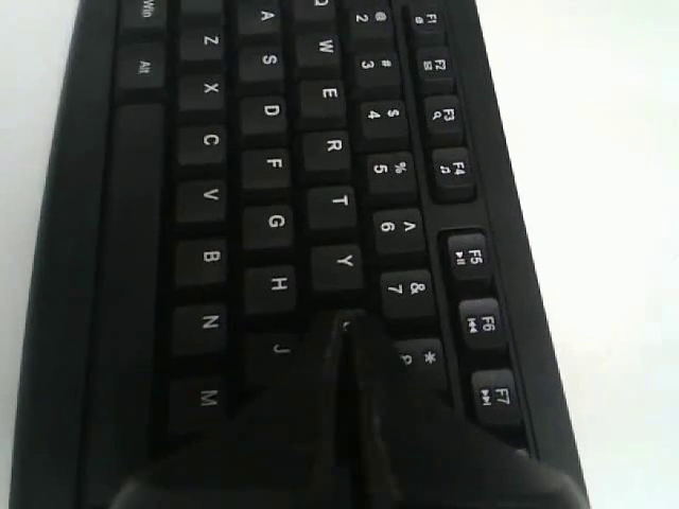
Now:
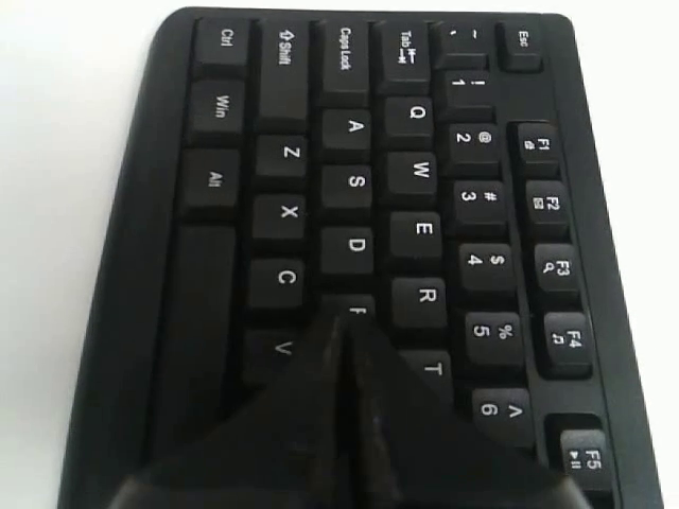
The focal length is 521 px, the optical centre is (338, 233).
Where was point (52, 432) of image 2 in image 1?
[18, 292]
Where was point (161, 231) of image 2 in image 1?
[100, 115]
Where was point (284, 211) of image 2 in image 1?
[206, 88]
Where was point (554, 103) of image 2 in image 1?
out of view
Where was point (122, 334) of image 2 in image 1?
[71, 198]
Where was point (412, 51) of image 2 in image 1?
out of view
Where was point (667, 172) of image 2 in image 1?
[549, 44]
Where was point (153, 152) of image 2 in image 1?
[89, 53]
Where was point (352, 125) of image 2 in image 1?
[263, 16]
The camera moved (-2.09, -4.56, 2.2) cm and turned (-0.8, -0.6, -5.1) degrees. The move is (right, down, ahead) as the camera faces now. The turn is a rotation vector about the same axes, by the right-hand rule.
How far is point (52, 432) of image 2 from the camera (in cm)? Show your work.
Same point in image 1: (18, 292)
Lens distortion: small
Without the rotation = (18, 292) rotated by (0.8, 0.6, 5.1) degrees = (22, 256)
Parallax in y = 256 - 432 = -176 px
Pixels from centre = 256 - 233 = 23 px
Depth = (focal length * move down - pixels from centre * move ahead) / parallax = (521 * (-4.56) - 23 * 2.2) / (-176) = (-2375.76 - 50.6) / (-176) = -2426.36 / (-176) = 13.8 cm
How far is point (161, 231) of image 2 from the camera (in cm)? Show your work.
Same point in image 1: (100, 115)
Lens distortion: small
Without the rotation = (100, 115) rotated by (0.8, 0.6, 5.1) degrees = (117, 87)
Parallax in y = 87 - 231 = -144 px
Pixels from centre = 87 - 233 = -146 px
Depth = (focal length * move down - pixels from centre * move ahead) / parallax = (521 * (-4.56) - (-146) * 2.2) / (-144) = (-2375.76 - (-321.2)) / (-144) = -2054.56 / (-144) = 14.3 cm
